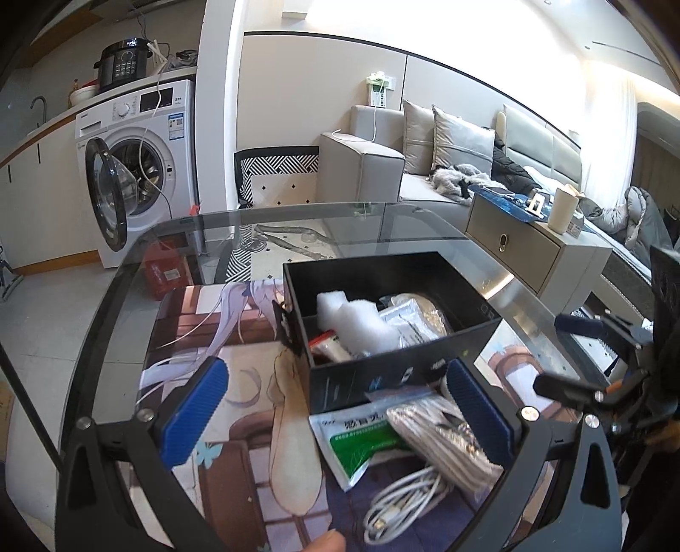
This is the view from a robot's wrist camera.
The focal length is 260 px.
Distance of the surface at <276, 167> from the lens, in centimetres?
149.6

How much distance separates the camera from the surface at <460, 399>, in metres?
0.092

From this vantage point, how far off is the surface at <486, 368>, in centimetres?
24.6

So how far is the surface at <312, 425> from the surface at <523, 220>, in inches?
31.0

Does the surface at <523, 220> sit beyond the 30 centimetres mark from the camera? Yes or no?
yes

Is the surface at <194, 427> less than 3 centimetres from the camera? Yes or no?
no

